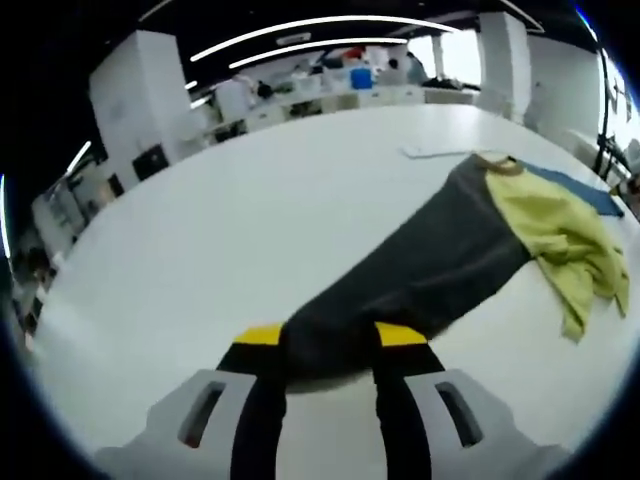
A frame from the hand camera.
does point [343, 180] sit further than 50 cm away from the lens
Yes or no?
no
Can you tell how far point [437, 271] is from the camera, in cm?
The camera is 15.5 cm from point [437, 271].
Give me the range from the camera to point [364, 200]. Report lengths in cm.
The camera is 25.6 cm from point [364, 200].
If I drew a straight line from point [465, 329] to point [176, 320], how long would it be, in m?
0.257 m or so.
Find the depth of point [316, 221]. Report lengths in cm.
Looks like 24.1 cm.
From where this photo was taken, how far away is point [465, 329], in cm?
Close to 11.8 cm.
